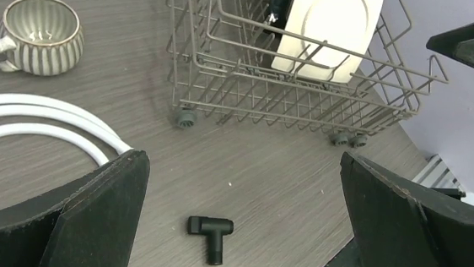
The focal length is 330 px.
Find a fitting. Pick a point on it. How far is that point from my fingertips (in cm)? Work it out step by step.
Where the fingertips would meet: at (244, 156), depth ≈ 14.9 cm
Fitting: at (210, 233), depth ≈ 45.7 cm
Forward = object depth - fingertip depth = 45.7 - 14.9 = 30.8 cm
Right of the fingertips ≈ -5.5 cm
Down from the fingertips ≈ 14.5 cm
Distance = sqrt(forward^2 + right^2 + down^2) = sqrt(30.8^2 + (-5.5)^2 + 14.5^2) = 34.5 cm
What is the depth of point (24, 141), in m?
0.418
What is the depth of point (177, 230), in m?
0.456
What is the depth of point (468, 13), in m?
0.695
